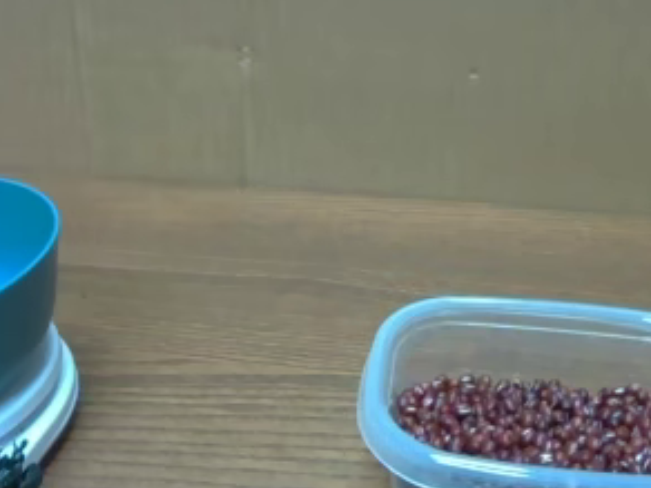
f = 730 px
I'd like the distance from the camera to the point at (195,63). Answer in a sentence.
Its depth is about 24.2 inches.
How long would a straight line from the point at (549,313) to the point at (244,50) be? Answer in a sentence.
It comes to 14.6 inches.
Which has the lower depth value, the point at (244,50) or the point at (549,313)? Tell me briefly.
Going with the point at (549,313).
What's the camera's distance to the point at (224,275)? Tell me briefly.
Estimated at 20.1 inches.
